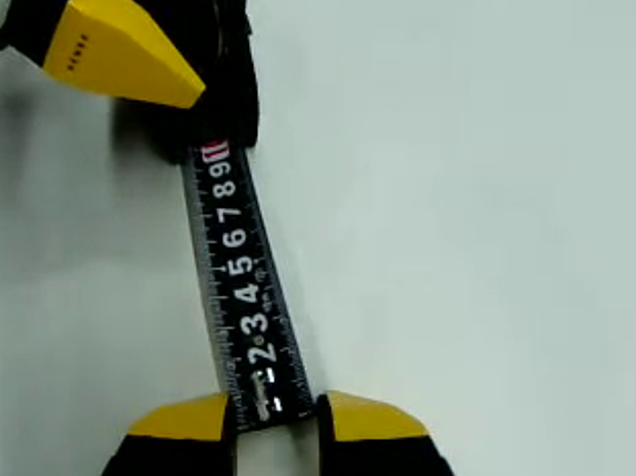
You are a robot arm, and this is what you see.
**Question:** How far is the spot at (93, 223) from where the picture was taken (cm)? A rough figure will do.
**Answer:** About 16 cm.

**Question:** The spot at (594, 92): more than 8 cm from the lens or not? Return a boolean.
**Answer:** True

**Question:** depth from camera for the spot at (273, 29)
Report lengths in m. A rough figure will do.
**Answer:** About 0.20 m.

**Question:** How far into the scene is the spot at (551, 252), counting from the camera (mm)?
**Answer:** Somewhere near 154 mm.

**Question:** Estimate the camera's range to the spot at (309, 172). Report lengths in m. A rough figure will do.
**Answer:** Approximately 0.17 m.

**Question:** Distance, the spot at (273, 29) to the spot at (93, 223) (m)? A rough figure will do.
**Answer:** approx 0.13 m

